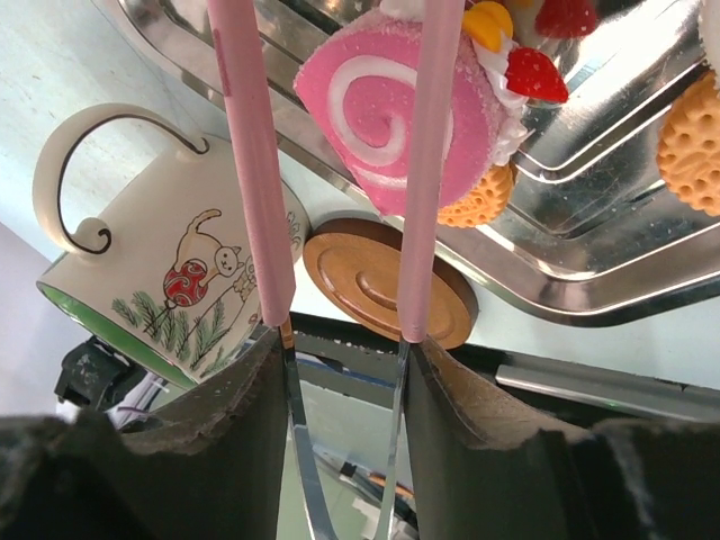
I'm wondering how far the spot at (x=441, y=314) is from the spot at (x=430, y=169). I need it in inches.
around 7.1 inches
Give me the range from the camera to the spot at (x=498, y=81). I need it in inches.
around 4.8 inches
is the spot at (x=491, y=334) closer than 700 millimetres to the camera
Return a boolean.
true
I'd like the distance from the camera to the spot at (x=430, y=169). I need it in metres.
around 0.108 metres
